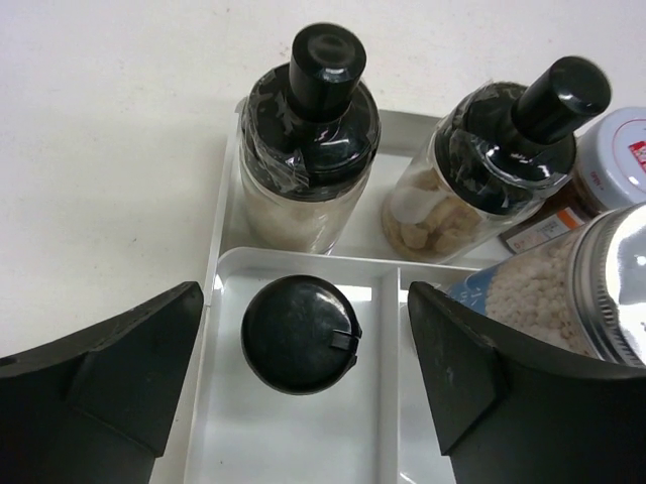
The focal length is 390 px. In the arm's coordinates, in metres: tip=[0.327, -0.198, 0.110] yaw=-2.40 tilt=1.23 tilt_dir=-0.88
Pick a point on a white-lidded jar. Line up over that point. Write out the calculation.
White-lidded jar: pixel (621, 161)
Where the gripper would land: (302, 291)
Gap right in the picture ≈ 0.153 m
Gap up in the picture ≈ 0.068 m
Picture right, in the arm's axes = (cos(yaw), sin(yaw)) = (cos(-2.40), sin(-2.40)) = (-0.737, -0.675)
Picture up, in the arm's axes = (-sin(yaw), cos(yaw)) = (0.675, -0.737)
Move = gap right × picture right + gap up × picture up = 0.153 × (-0.737, -0.675) + 0.068 × (0.675, -0.737) = (-0.067, -0.153) m
Target = tip + move = (0.327, -0.198) + (-0.067, -0.153) = (0.260, -0.351) m
Length of the move = √((-0.067)² + (-0.153)²) = 0.167 m
Lined up to begin with (within 0.02 m)? 0.167 ≥ 0.02, so no
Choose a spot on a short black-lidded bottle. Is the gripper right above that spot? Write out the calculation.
Short black-lidded bottle: pixel (300, 333)
Where the gripper would land: (302, 291)
Gap right in the picture ≈ -0.002 m
Gap up in the picture ≈ -0.017 m
Picture right, in the arm's axes = (cos(yaw), sin(yaw)) = (cos(-2.40), sin(-2.40)) = (-0.737, -0.675)
Picture up, in the arm's axes = (-sin(yaw), cos(yaw)) = (0.675, -0.737)
Move = gap right × picture right + gap up × picture up = -0.002 × (-0.737, -0.675) + (-0.017) × (0.675, -0.737) = (-0.010, 0.014) m
Target = tip + move = (0.327, -0.198) + (-0.010, 0.014) = (0.317, -0.184) m
Length of the move = √((-0.010)² + 0.014²) = 0.017 m
Lined up (within 0.02 m)? 0.017 < 0.02, so yes
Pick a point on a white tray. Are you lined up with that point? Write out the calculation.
White tray: pixel (292, 435)
Where the gripper would land: (302, 291)
Gap right in the picture ≈ 0.006 m (measured in the arm's xy plane; from this camera angle, the point appears left of the landing spot)
Gap up in the picture ≈ -0.060 m
Picture right, in the arm's axes = (cos(yaw), sin(yaw)) = (cos(-2.40), sin(-2.40)) = (-0.737, -0.675)
Picture up, in the arm's axes = (-sin(yaw), cos(yaw)) = (0.675, -0.737)
Move = gap right × picture right + gap up × picture up = 0.006 × (-0.737, -0.675) + (-0.060) × (0.675, -0.737) = (-0.045, 0.040) m
Target = tip + move = (0.327, -0.198) + (-0.045, 0.040) = (0.282, -0.158) m
Length of the move = √((-0.045)² + 0.040²) = 0.060 m
Lined up (within 0.02 m)? 0.060 ≥ 0.02, so no
